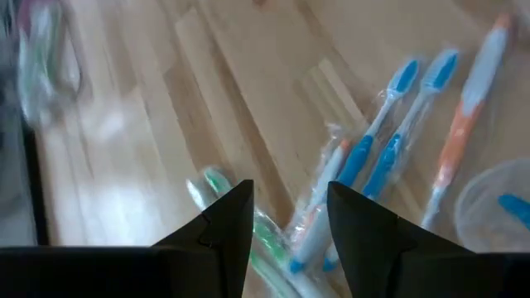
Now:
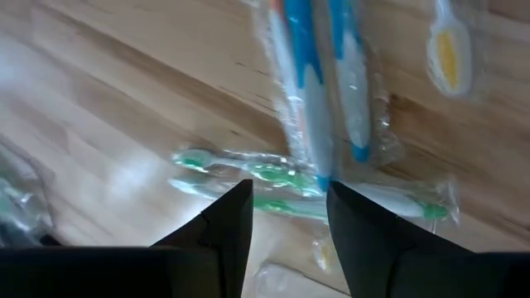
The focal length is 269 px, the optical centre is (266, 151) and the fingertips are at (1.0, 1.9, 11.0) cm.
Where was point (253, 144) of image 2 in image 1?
[265, 205]
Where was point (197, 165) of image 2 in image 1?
[215, 185]
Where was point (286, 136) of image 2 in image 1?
[291, 217]
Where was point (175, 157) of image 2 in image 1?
[204, 169]
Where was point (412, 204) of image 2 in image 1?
out of view
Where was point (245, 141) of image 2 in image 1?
[261, 199]
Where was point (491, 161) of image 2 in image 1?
out of view
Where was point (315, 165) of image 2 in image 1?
[297, 251]
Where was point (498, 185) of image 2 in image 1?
out of view
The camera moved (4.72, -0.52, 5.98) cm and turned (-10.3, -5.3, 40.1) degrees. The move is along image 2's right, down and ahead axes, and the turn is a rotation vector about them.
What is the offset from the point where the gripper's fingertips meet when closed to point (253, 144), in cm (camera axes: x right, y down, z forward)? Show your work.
Same point in image 1: (265, 205)
Lens distortion: small
With the camera's turn undone = (265, 205) rotated by (10.3, 5.3, -40.1) degrees = (306, 140)
Disparity in x = 306 - 253 = 53 px
Pixels from centre = 306 - 266 = 40 px
Depth = (focal length * move right - pixels from centre * move ahead) / disparity = (269 * 4.72 - 40 * 5.98) / 53 = (1269.68 - 239.2) / 53 = 1030.48 / 53 = 19.4 cm
Right of the camera = (x - centre x) * depth / focal length = (253 - 266) * 19.4 / 269 = -0.9 cm
Down from the camera = (y - centre y) * depth / focal length = (144 - 151) * 19.4 / 269 = -0.5 cm
From the fingertips = (right, down, depth) - fingertips = (-0.9, -0.5, 19.4) - (1.0, 1.9, 11.0) = (-1.9, -2.4, 8.4) cm
Between the fingers? no
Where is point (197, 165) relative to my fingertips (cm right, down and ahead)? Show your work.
Same point in image 1: (215, 185)
Lens distortion: small
With the camera's turn undone = (215, 185) rotated by (10.3, 5.3, -40.1) degrees = (256, 156)
Disparity in x = 256 - 197 = 59 px
Pixels from centre = 256 - 266 = -10 px
Depth = (focal length * move right - pixels from centre * move ahead) / disparity = (269 * 4.72 - (-10) * 5.98) / 59 = (1269.68 - (-59.8)) / 59 = 1329.48 / 59 = 22.5 cm
Right of the camera = (x - centre x) * depth / focal length = (197 - 266) * 22.5 / 269 = -5.8 cm
Down from the camera = (y - centre y) * depth / focal length = (165 - 151) * 22.5 / 269 = 1.2 cm
From the fingertips = (right, down, depth) - fingertips = (-5.8, 1.2, 22.5) - (1.0, 1.9, 11.0) = (-6.8, -0.7, 11.5) cm
Between the fingers? no
